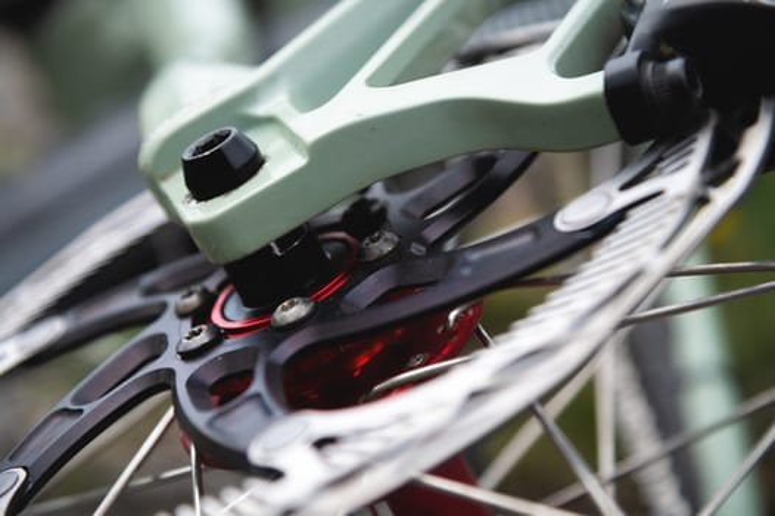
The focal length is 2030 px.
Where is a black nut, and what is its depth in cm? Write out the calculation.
Location: (220, 162)
Edges: (186, 182), (255, 145)
Size in the image = sqrt((255 - 186)**2 + (182 - 145)**2) = 78 px
True size ~ 1.8 cm
Distance from the camera = focal length * true size / size in the image = 2030 * 1.8 / 78 = 46.8 cm
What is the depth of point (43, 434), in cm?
48.6
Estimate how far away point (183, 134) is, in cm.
50.1
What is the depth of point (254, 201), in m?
0.462
